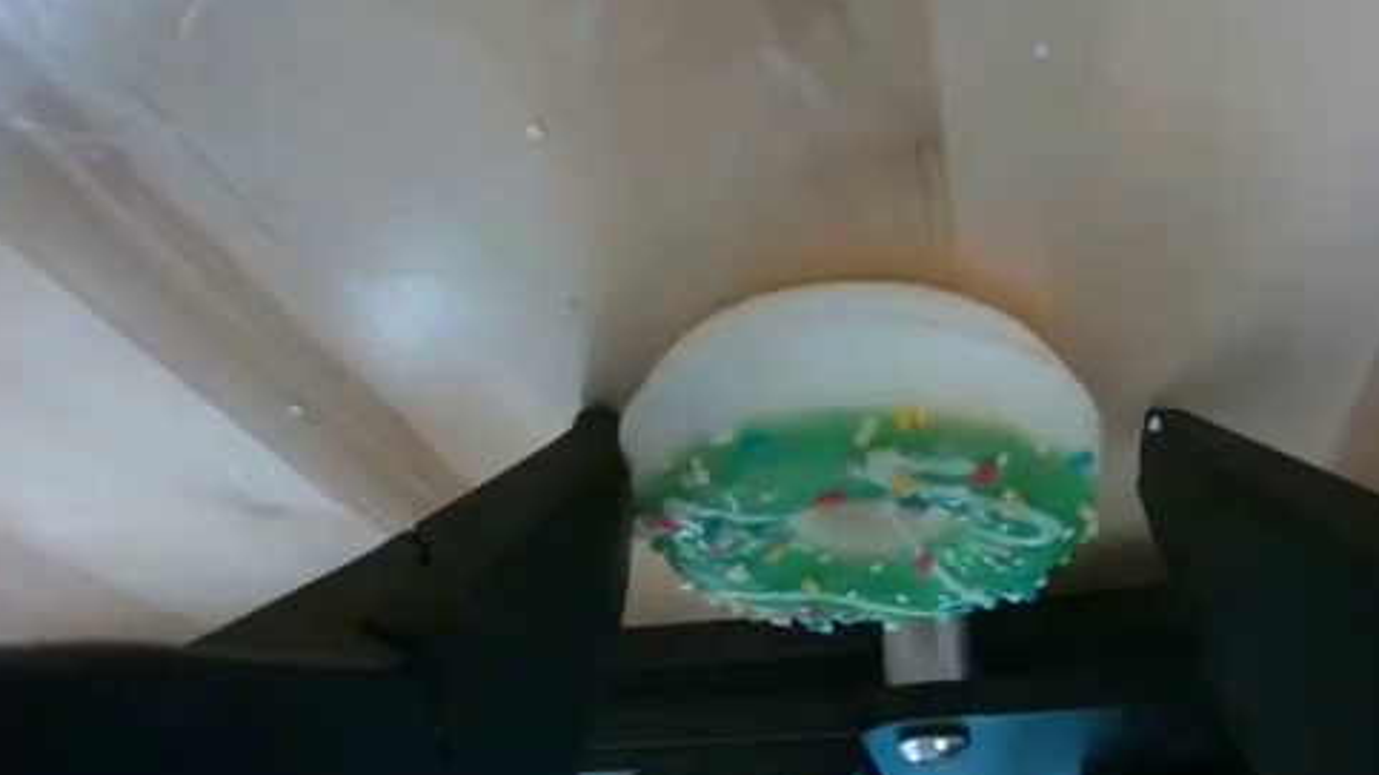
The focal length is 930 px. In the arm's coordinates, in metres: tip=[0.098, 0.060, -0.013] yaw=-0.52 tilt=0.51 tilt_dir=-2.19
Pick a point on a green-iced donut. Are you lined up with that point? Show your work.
Green-iced donut: pixel (862, 513)
Where the gripper would land: (892, 444)
Offset right in the image ≈ -0.003 m
Offset up in the image ≈ 0.010 m (measured in the arm's xy plane; from this camera angle, the point appears below the landing spot)
Image right, in the arm's axes = (cos(yaw), sin(yaw)) = (cos(-0.52), sin(-0.52)) = (0.868, -0.497)
Image up, in the arm's axes = (-sin(yaw), cos(yaw)) = (0.497, 0.868)
Move = offset right · image right + offset up · image up = -0.003 · (0.868, -0.497) + 0.010 · (0.497, 0.868) = (0.002, 0.010) m
Target = tip + move = (0.098, 0.060) + (0.002, 0.010) = (0.100, 0.070) m
Length of the move = √(0.002² + 0.010²) = 0.010 m
Lined up (within 0.02 m)? 0.010 < 0.02, so yes
